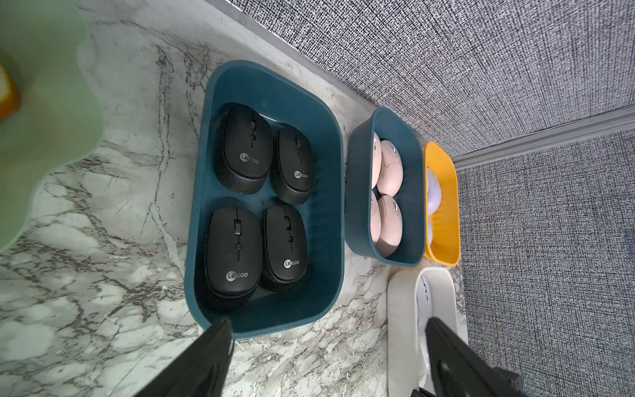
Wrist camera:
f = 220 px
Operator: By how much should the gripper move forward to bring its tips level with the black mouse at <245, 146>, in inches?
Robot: approx. 7.2 in
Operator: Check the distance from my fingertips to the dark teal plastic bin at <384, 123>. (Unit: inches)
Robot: approx. 14.3 in
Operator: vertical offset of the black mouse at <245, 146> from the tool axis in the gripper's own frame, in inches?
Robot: up: 1.1 in
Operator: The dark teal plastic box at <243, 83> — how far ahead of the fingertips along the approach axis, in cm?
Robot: approx. 20.4 cm
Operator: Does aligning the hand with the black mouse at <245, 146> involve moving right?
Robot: no
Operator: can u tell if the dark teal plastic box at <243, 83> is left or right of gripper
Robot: left
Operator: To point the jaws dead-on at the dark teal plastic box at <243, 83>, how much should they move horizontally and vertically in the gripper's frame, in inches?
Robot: left: 3.4 in; up: 3.4 in
